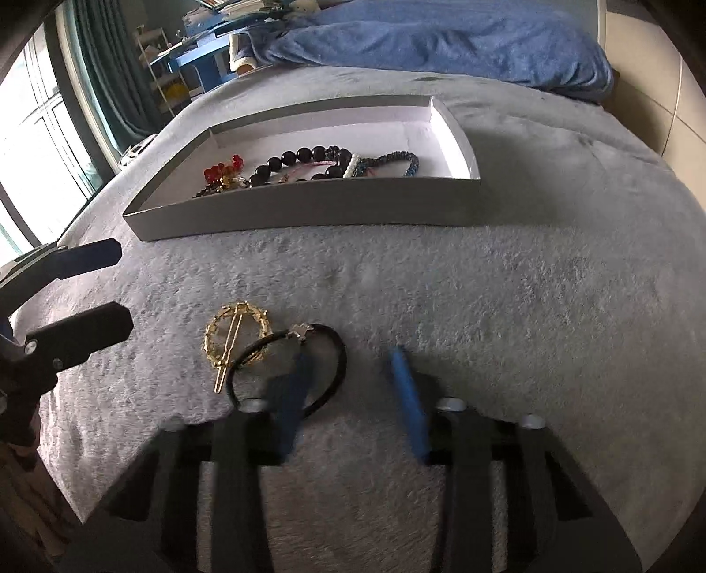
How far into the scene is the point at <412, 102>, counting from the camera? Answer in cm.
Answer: ~24.9 centimeters
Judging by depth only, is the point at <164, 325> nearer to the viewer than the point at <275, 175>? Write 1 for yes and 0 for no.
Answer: 1
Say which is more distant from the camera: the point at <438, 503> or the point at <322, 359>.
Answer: the point at <322, 359>
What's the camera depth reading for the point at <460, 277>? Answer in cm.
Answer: ~14.0 centimeters
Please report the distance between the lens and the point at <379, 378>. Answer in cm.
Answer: ~11.4 centimeters
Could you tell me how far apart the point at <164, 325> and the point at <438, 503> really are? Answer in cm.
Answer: ~18.0 centimeters
